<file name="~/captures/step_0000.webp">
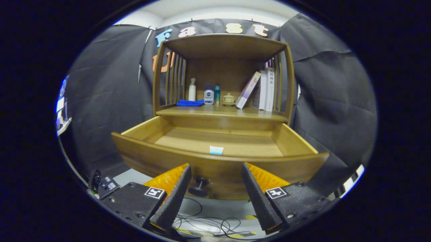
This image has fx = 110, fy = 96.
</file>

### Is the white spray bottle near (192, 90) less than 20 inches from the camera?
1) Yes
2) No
2

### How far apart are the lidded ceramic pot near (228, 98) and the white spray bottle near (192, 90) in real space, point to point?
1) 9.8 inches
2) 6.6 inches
1

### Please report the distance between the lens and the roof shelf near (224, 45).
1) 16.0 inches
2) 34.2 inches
1

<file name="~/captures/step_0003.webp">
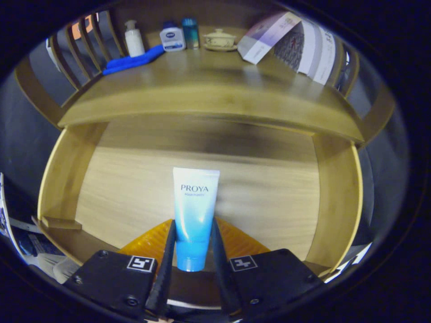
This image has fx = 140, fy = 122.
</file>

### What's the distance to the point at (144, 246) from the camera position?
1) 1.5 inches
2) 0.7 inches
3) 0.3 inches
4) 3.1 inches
4

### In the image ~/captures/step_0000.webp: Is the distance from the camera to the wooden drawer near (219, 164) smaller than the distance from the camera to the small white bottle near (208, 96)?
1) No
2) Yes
2

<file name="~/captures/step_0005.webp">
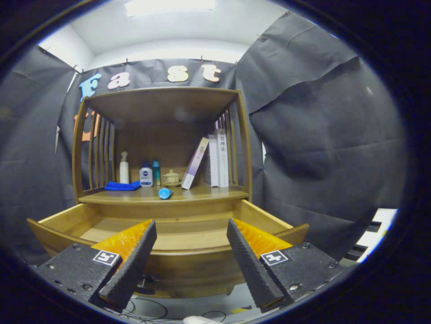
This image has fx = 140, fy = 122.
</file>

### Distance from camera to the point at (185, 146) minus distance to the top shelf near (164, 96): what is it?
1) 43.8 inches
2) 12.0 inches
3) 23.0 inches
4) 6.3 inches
2

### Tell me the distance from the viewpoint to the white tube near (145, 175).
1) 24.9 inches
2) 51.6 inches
1

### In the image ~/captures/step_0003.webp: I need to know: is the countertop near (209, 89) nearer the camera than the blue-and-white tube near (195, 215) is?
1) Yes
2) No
2

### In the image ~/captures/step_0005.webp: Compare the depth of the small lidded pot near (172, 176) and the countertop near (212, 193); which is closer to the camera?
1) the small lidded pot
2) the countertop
2

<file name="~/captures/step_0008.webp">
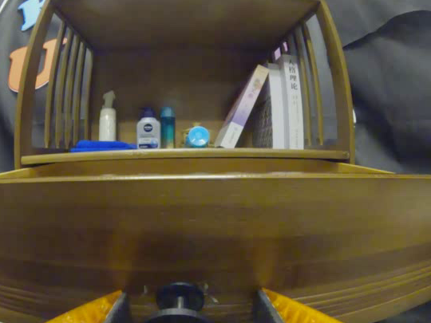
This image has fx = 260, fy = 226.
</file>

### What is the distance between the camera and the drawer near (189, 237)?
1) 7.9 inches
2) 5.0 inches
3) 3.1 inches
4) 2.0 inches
2

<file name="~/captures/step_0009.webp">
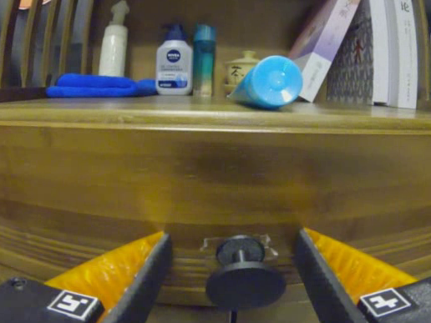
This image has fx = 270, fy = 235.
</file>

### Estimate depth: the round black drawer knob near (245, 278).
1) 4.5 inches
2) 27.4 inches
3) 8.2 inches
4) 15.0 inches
1

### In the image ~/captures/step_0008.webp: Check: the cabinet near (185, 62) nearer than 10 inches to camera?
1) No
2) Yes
1

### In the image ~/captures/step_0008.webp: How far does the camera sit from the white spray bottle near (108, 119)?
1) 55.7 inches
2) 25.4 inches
2

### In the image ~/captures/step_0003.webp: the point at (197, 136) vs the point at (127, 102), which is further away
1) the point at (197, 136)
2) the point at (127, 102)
1

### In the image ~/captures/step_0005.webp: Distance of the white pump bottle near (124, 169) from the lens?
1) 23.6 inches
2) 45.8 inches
1

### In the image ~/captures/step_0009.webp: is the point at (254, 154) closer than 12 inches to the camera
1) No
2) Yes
2

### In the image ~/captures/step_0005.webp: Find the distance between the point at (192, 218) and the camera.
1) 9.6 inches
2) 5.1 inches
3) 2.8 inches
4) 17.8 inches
4

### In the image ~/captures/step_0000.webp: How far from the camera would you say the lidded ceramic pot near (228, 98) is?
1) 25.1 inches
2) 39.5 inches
1

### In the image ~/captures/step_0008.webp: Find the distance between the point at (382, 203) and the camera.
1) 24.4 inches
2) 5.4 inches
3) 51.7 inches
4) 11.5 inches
2

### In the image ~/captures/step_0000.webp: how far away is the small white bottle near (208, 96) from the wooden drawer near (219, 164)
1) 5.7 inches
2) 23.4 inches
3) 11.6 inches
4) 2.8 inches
2

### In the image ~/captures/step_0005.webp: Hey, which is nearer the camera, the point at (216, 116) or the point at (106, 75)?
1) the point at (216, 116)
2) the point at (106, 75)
1

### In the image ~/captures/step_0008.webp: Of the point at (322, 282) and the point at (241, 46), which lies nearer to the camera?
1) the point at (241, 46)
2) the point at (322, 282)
2

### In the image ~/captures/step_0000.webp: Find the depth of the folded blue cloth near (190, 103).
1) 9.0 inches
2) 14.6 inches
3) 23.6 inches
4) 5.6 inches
3

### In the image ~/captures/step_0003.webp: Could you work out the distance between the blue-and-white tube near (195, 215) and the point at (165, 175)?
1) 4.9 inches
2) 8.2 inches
1

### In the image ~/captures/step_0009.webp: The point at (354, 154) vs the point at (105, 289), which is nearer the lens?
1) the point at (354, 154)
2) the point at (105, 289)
2

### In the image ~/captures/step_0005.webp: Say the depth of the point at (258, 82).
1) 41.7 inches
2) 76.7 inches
1

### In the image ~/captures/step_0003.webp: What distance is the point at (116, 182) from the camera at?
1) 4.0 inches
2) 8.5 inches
2

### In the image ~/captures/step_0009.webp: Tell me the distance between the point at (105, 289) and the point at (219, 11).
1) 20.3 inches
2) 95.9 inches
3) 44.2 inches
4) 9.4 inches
1

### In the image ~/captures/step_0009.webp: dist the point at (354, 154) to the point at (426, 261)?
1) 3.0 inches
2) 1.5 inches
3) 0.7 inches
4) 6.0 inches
4

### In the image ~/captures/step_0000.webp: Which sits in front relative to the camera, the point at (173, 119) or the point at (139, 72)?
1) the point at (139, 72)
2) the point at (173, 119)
2

